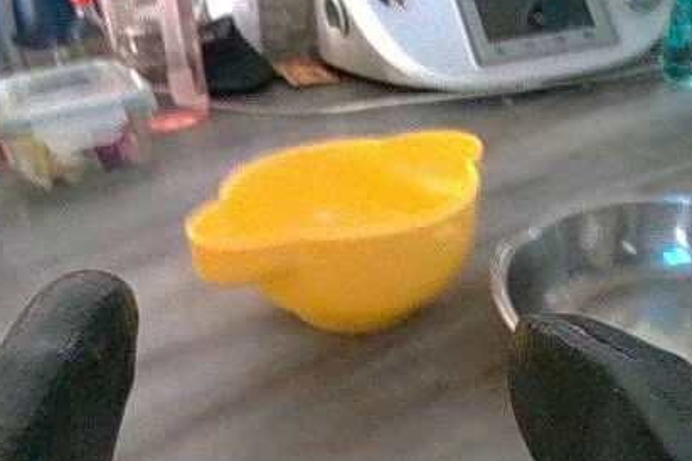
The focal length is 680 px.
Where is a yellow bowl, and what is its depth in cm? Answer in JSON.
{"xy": [293, 206], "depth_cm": 31.4}
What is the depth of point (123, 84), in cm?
48.6
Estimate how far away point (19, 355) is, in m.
0.07
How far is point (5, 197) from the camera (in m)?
0.47
